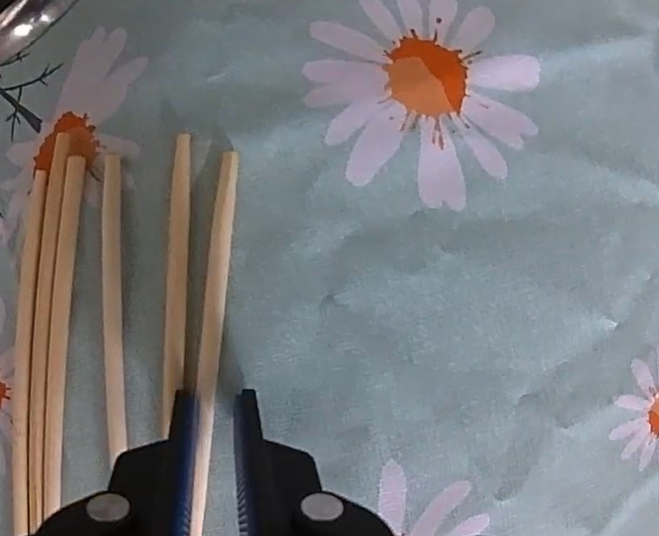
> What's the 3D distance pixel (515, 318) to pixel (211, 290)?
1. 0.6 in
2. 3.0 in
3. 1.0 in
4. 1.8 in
2
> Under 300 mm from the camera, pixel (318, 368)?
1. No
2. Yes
2
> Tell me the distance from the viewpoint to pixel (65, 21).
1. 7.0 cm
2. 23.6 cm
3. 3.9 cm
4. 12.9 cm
4
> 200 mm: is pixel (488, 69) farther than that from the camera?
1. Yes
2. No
2
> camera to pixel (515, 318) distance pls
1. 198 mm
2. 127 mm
2
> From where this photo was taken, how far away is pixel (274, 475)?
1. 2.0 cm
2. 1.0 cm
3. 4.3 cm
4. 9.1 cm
4
